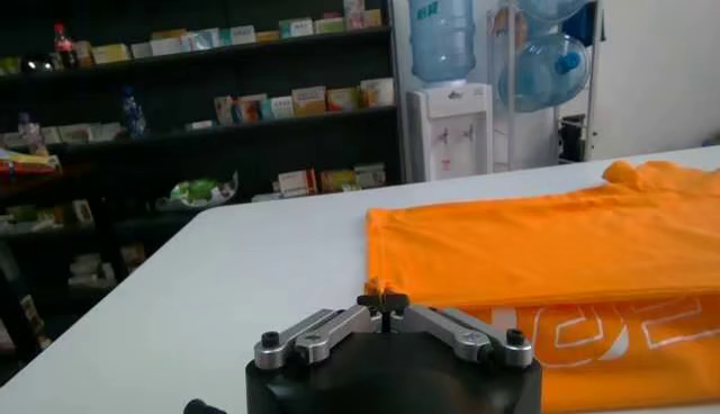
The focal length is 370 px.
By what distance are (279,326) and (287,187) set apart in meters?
1.570

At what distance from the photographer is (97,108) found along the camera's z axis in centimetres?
180.2

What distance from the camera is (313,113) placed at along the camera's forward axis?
5.698 ft

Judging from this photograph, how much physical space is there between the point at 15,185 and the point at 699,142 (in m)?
3.085

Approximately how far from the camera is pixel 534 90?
1473 mm

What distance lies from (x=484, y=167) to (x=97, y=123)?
73.82 inches

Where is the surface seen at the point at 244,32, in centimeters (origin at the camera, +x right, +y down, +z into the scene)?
(-49.9, -74.9, 154.5)

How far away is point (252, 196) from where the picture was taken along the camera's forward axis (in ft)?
6.270

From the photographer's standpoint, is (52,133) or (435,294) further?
(52,133)

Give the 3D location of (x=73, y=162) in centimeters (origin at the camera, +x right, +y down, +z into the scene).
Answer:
(-142.6, -23.5, 180.0)

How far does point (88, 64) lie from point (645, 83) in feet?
8.632

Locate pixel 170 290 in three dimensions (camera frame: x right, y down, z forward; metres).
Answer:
(-0.204, 0.085, 0.388)

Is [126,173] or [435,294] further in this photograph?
[126,173]

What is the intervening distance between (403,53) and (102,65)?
1.300 m

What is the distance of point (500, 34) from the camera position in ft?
5.038

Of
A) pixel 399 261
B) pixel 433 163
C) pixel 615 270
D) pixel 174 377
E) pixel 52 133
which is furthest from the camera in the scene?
pixel 52 133

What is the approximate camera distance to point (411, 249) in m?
0.405

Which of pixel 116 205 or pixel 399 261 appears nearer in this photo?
pixel 399 261

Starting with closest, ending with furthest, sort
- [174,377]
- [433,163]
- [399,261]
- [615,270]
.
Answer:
[174,377] → [615,270] → [399,261] → [433,163]

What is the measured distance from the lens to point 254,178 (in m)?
1.937

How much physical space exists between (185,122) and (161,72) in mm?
245

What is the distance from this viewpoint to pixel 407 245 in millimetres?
415

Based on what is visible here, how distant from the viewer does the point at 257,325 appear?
12.25 inches
